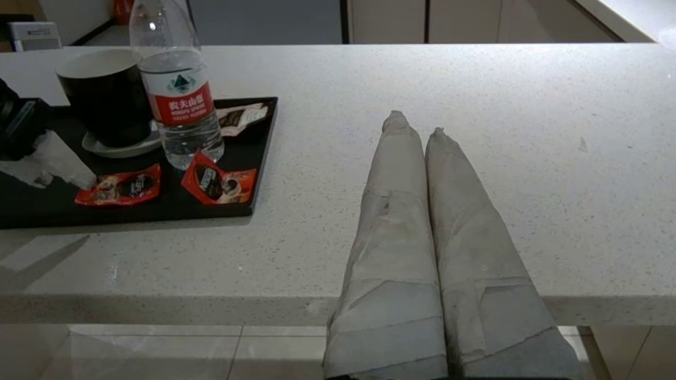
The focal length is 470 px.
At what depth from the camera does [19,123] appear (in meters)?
0.396

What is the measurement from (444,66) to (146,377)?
106.5cm

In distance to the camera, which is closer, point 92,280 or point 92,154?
point 92,280

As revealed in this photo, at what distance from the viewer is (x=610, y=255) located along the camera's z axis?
1.313 feet

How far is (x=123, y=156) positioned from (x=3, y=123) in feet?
0.614

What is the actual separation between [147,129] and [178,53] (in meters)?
0.146

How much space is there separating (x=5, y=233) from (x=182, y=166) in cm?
17.4

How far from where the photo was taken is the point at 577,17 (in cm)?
120.4

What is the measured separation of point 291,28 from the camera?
1.853m

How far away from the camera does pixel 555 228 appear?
1.416 feet

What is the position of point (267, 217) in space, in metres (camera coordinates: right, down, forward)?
(-0.069, 0.027, 0.479)

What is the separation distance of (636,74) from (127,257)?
729 millimetres

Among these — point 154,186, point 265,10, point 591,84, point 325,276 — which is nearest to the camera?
point 325,276

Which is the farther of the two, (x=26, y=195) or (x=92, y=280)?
(x=26, y=195)

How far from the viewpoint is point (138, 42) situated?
47.5 cm

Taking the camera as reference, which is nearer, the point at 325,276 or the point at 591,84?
the point at 325,276

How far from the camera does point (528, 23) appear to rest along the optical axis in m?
1.617

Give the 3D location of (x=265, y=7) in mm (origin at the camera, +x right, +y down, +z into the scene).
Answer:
(-270, -693, 1815)

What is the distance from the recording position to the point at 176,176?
53.7 cm

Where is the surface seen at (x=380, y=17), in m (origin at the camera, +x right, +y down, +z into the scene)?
(0.170, -0.687, 1.860)

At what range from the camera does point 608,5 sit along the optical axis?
0.992m

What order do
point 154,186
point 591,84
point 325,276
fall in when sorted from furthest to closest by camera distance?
1. point 591,84
2. point 154,186
3. point 325,276

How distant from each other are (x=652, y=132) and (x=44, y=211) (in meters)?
0.692
